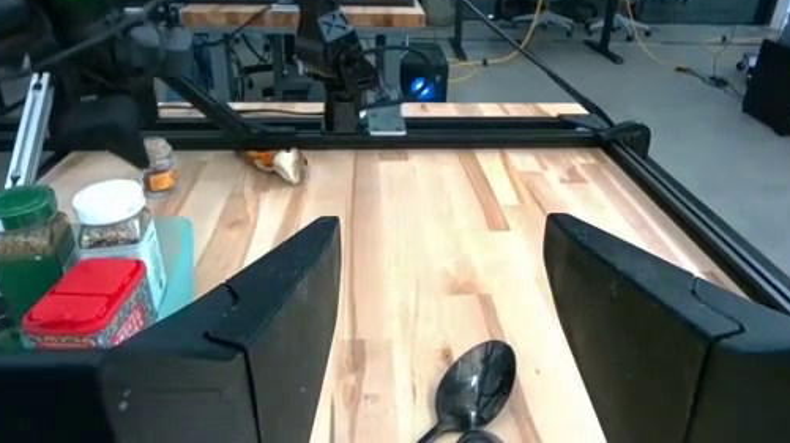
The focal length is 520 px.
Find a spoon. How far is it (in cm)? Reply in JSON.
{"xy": [473, 383], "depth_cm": 34.6}
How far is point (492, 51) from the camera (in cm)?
441.5
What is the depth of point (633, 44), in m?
4.848
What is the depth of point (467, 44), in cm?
458.0
